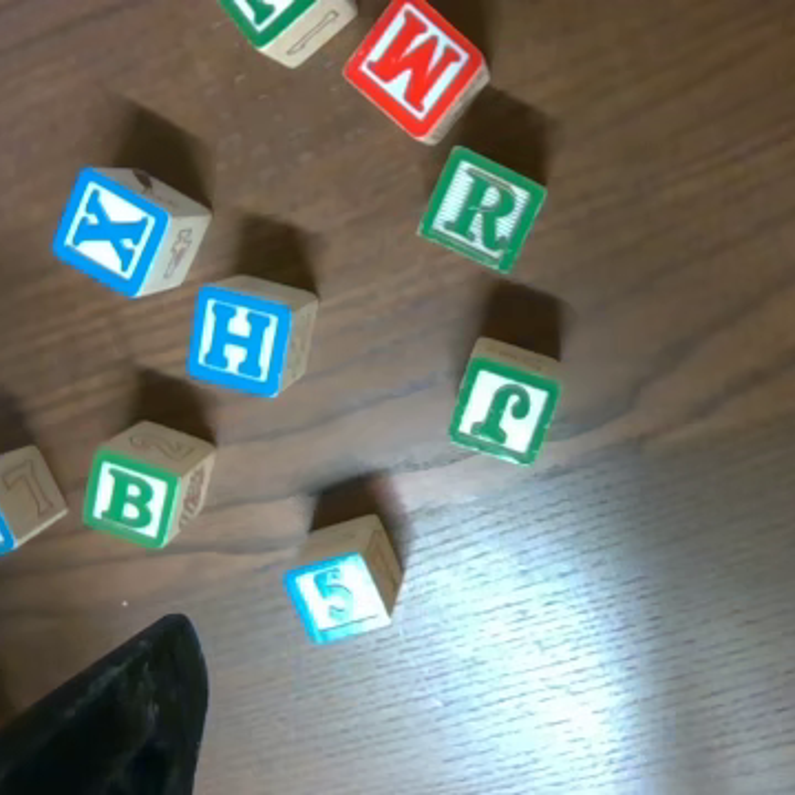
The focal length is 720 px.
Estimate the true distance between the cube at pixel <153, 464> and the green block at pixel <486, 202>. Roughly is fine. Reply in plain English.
Roughly 14 cm in a straight line.
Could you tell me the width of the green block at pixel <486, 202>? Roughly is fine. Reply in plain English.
3 cm
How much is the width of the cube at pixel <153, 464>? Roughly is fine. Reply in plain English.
roughly 4 cm
